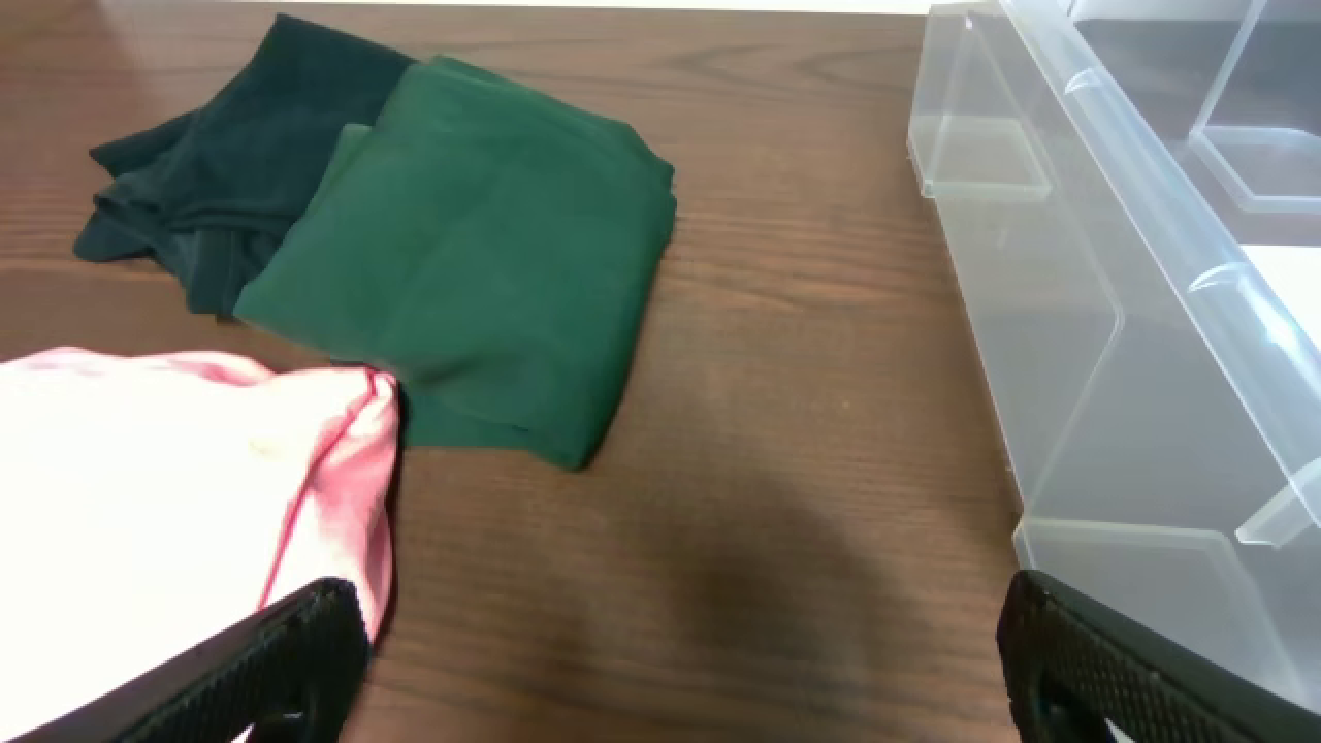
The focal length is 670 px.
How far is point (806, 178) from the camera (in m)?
0.381
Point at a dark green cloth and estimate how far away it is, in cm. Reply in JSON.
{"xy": [461, 271], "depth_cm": 23.8}
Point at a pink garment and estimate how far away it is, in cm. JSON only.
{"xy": [195, 465], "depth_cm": 20.1}
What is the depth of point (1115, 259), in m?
0.153
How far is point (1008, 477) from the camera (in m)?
0.252
